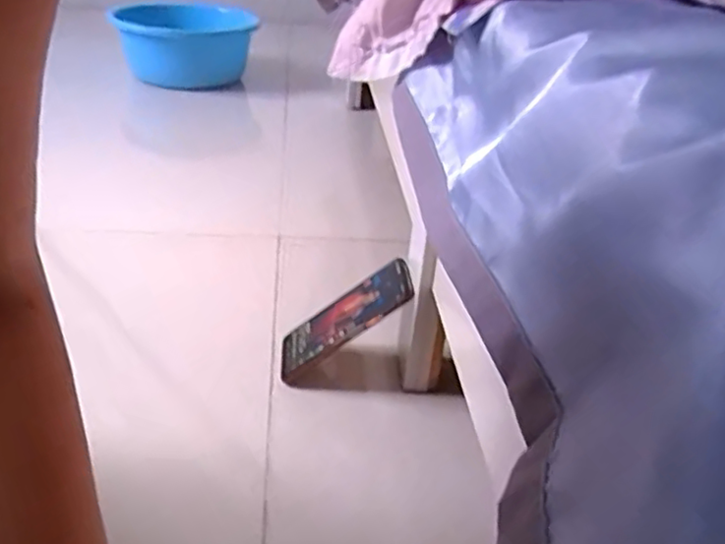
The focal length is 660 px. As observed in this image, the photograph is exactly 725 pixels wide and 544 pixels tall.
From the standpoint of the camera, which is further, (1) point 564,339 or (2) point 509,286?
(2) point 509,286

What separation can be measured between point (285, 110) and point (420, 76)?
113.4 centimetres

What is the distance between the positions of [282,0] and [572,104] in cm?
158.6

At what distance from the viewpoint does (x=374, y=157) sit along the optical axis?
4.732 feet

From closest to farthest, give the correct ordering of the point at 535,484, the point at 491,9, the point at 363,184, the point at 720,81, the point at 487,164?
the point at 535,484 → the point at 720,81 → the point at 487,164 → the point at 491,9 → the point at 363,184

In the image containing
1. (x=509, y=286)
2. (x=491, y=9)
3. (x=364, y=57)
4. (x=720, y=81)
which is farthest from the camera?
(x=364, y=57)

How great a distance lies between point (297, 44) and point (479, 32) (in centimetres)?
134.0

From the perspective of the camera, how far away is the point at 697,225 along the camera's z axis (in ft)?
0.662

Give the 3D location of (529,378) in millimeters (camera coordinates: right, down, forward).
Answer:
(71, 45, 278)

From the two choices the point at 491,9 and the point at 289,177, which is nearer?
the point at 491,9

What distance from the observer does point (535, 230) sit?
296 mm

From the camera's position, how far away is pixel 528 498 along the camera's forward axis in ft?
0.712

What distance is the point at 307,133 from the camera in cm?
156.8

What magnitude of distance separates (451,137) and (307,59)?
1.295 m

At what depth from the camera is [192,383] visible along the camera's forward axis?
932mm

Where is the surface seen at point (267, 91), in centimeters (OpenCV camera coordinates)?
(-23.6, -44.5, 162.9)

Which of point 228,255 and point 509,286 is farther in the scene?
point 228,255

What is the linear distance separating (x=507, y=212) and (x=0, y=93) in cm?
24.3

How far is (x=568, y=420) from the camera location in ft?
0.781

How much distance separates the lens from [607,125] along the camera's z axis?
263 millimetres

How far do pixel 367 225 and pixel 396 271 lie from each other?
74.7 centimetres

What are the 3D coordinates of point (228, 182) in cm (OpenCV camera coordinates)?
(-32.9, -22.0, 162.3)

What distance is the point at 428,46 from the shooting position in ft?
1.603
